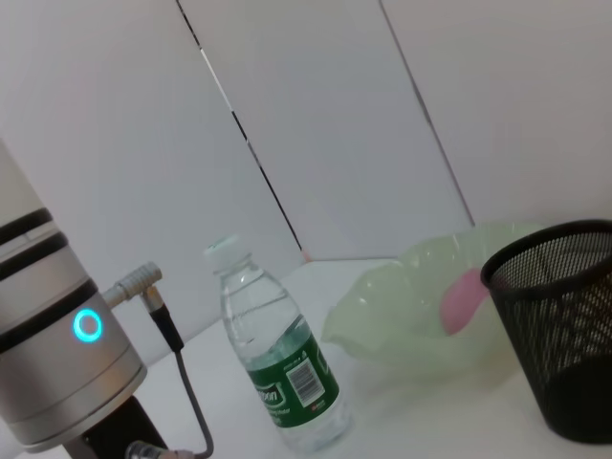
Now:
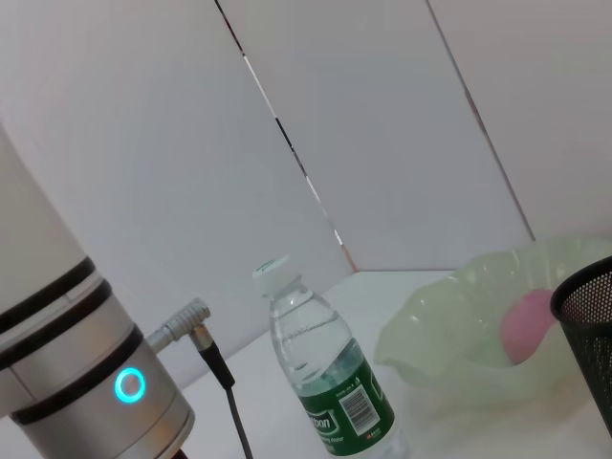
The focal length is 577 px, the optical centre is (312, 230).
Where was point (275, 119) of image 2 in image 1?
[232, 112]
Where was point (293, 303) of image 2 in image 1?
[243, 281]
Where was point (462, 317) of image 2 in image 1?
[406, 299]
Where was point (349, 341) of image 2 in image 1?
[297, 317]
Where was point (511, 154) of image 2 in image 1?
[453, 144]
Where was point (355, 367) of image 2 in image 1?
[302, 342]
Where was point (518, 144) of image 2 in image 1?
[460, 135]
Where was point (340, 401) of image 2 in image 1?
[287, 373]
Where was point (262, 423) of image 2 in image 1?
[213, 404]
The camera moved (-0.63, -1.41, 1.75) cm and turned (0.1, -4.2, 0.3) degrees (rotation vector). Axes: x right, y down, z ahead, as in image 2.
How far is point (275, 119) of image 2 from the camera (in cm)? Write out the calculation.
Same point in image 1: (232, 112)
Lens distortion: small
Corrected for the turn = (232, 112) rotated by (-0.1, 4.2, -0.3) degrees = (274, 114)
Shift in y = 114 − 119 = -5 px, too small to triangulate
Depth ≈ 93.2 cm
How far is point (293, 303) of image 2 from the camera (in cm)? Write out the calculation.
Same point in image 1: (243, 281)
Lens distortion: small
Corrected for the turn = (243, 281) rotated by (-0.1, 4.2, -0.3) degrees = (286, 282)
Shift in y = 282 − 303 = -21 px
Pixels from centre = 282 − 230 = 52 px
Depth = (focal length × move down − pixels from centre × move ahead) / shift = (577 × (-1.41) − 52 × 1.75) / (-21) = (-813.57 − 91) / (-21) = -904.57 / (-21) = 43.1 cm
